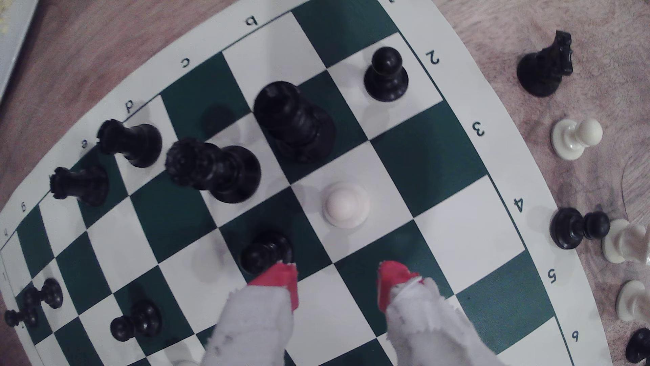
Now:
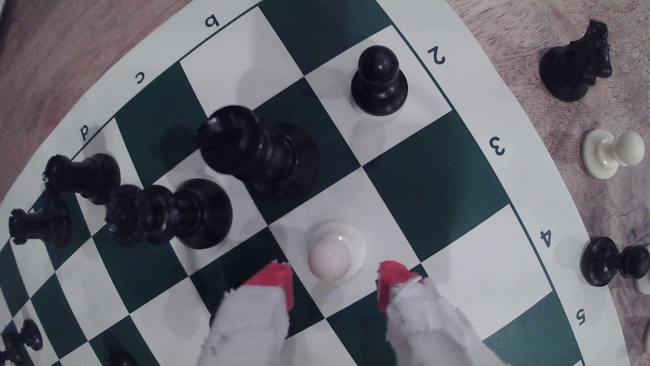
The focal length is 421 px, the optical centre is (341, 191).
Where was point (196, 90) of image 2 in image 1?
[235, 75]
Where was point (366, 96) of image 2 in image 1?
[375, 86]
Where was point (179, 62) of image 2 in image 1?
[221, 52]
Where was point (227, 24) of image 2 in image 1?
[264, 24]
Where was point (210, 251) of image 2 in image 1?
[239, 206]
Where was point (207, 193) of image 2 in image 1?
[243, 156]
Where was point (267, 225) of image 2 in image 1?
[290, 184]
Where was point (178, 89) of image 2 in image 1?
[220, 75]
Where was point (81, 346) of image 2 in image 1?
[104, 299]
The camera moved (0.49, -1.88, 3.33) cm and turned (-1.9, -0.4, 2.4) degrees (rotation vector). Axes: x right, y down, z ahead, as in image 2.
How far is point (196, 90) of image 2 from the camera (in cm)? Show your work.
Same point in image 1: (235, 75)
Lens distortion: too large to triangulate
Estimated depth ≈ 14.4 cm
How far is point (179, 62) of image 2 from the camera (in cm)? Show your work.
Same point in image 1: (221, 52)
Lens distortion: too large to triangulate
Estimated depth ≈ 14.5 cm
